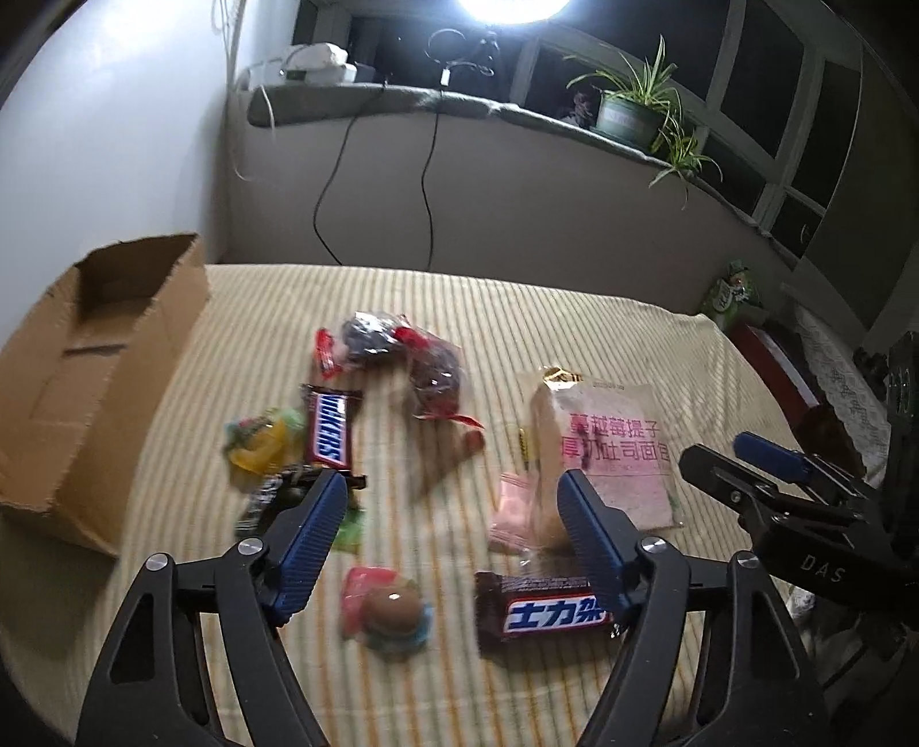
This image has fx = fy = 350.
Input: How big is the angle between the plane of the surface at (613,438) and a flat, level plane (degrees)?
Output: About 12 deg.
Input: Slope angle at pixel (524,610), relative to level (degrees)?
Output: About 10 deg.
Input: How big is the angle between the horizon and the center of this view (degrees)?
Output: About 43 deg.
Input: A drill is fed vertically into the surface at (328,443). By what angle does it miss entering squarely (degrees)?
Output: About 4 deg.
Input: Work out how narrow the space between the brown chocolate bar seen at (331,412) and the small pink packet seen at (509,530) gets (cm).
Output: About 8 centimeters.
